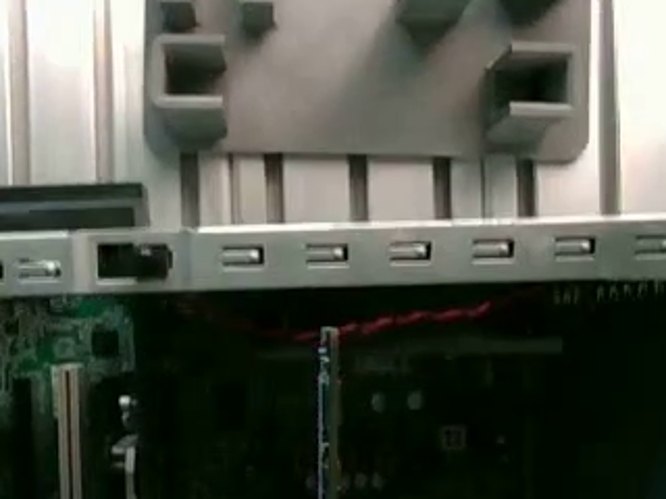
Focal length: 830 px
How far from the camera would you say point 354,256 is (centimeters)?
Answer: 22.0 cm from the camera.
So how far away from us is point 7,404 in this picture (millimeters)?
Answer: 359 mm.
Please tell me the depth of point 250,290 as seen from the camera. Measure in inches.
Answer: Looks like 8.7 in.
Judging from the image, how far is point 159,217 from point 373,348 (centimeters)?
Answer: Around 11.7 cm, point to point.
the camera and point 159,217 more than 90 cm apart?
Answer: No
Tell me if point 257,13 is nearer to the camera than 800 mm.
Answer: Yes
